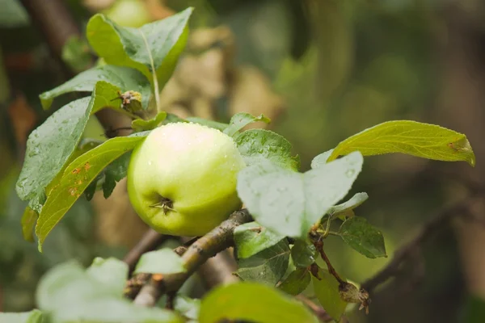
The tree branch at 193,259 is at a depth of 48.4 centimeters.
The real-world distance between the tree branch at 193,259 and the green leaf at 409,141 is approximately 14.5 centimeters.
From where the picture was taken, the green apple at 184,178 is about 51.7 centimeters away.
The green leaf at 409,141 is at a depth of 54.1 centimeters.
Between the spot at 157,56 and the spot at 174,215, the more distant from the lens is the spot at 157,56.
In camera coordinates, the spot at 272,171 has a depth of 49.7 centimeters.
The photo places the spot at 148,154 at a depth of 52.8 centimeters.
